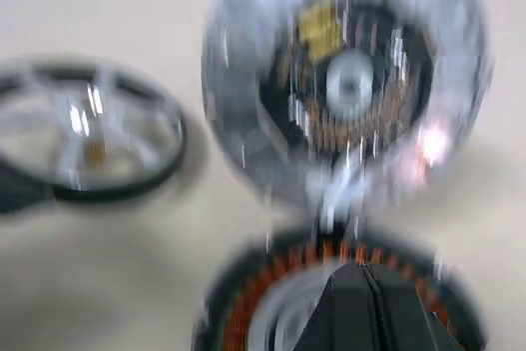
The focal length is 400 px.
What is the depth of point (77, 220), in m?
0.178
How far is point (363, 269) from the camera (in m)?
0.091
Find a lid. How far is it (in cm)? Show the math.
Position in the image: (340, 97)
Opposite edges: (206, 110), (477, 110)
Size in pixels = 477 - 206 = 271 px
Actual size ~ 9.3 cm
Depth = focal length * actual size / size in pixels = 400 * 9.3 / 271 = 13.7 cm
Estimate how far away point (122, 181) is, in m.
0.163
